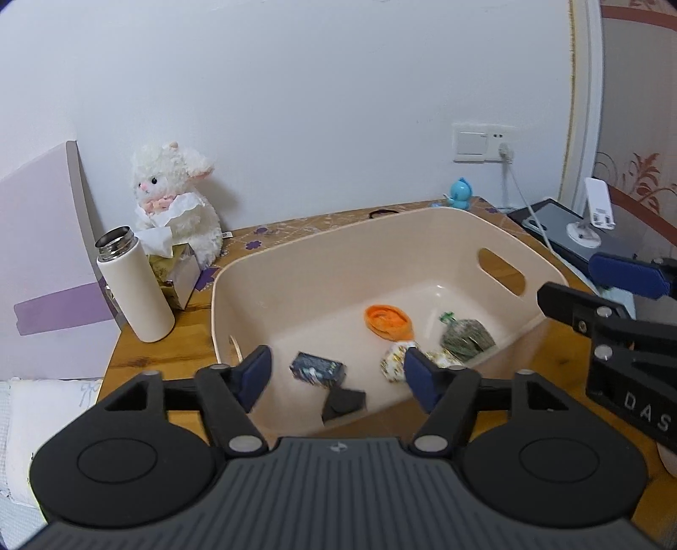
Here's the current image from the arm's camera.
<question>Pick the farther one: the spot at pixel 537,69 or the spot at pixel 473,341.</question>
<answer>the spot at pixel 537,69</answer>
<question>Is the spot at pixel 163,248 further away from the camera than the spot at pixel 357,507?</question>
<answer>yep</answer>
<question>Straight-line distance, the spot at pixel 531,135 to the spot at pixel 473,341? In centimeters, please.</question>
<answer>61.5 centimeters</answer>
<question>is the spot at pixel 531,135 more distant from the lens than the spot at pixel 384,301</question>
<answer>yep</answer>
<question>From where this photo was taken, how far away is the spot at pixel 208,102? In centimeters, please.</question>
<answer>46.8 centimeters</answer>
